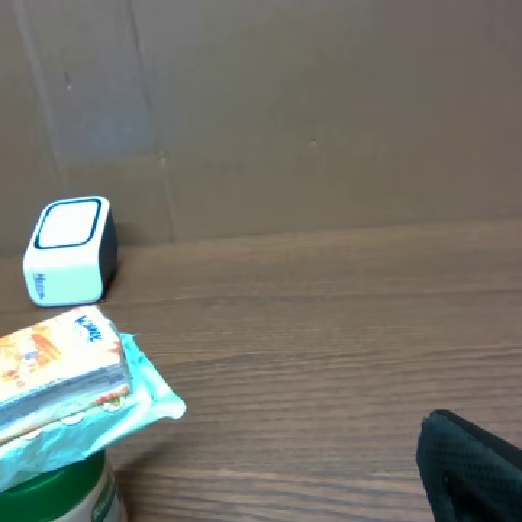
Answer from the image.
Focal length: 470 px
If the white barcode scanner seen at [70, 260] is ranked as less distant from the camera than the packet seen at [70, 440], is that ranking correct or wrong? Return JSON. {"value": "wrong"}
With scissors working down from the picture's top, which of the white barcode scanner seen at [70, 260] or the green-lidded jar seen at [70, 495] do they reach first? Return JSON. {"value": "the white barcode scanner"}
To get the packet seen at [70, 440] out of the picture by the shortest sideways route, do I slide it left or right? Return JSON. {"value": "left"}
